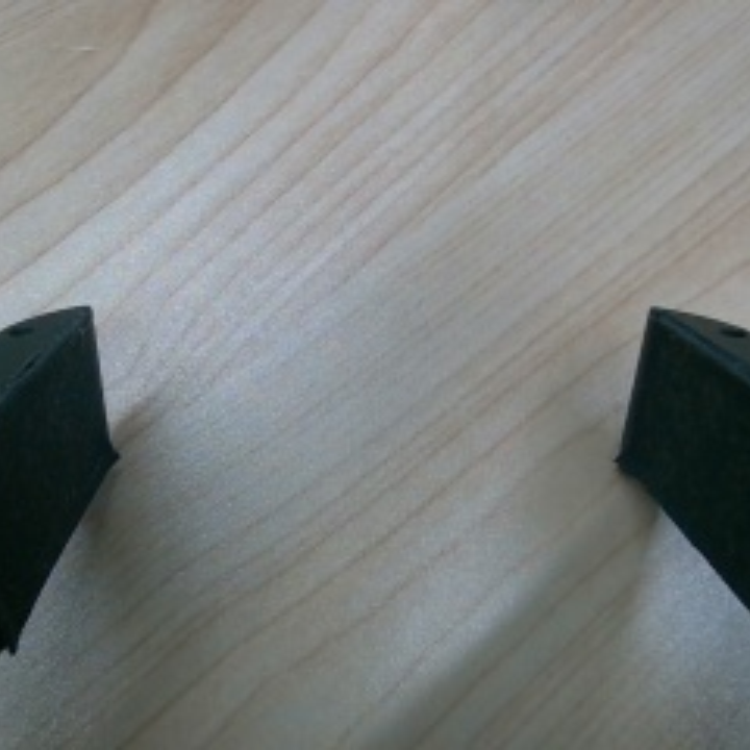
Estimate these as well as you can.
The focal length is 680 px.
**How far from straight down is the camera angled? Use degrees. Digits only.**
24

